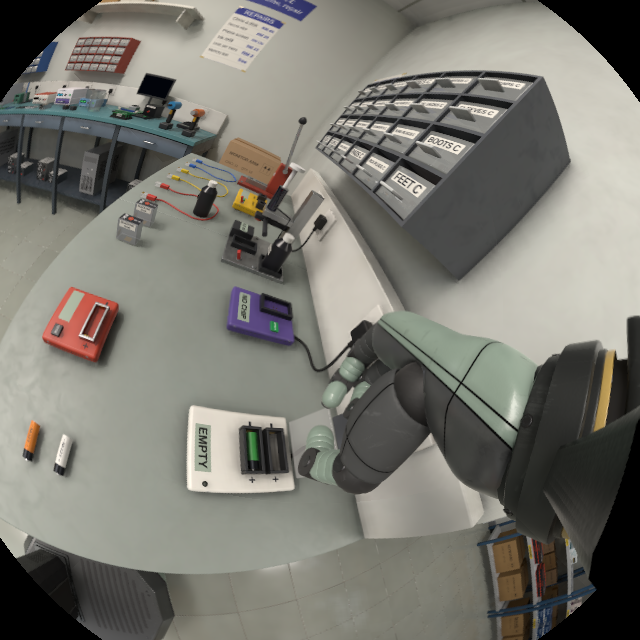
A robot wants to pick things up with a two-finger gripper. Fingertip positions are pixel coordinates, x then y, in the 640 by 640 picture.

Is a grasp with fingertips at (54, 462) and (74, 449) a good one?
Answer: No

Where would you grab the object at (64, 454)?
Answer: [[53, 449], [76, 462]]

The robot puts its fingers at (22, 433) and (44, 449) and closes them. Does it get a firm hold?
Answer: Yes

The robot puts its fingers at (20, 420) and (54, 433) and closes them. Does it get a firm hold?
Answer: Yes

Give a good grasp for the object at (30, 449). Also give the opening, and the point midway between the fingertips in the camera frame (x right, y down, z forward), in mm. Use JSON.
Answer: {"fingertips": [[23, 436], [42, 448]], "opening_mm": 35, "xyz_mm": [-325, 139, 83]}

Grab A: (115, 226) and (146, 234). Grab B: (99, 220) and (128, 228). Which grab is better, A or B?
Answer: A

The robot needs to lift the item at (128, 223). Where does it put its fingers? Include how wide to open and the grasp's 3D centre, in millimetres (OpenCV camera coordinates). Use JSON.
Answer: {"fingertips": [[115, 227], [143, 236]], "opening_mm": 73, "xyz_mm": [-384, -177, 334]}

